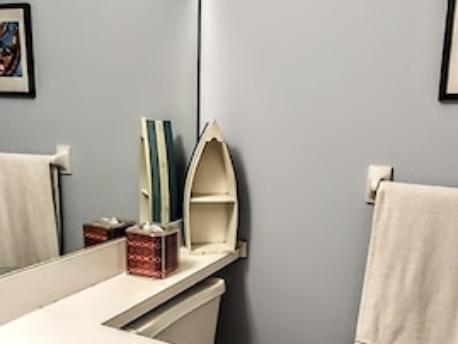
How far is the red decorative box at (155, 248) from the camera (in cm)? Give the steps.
Opposite edges: (153, 224), (153, 278)
Real span ≈ 15.6 cm
Span in the image = 278 - 224 = 54 px
Focal length ≈ 440 px
Distance from the camera = focal length × real span / span in the image = 440 × 15.6 / 54 = 127.1 cm
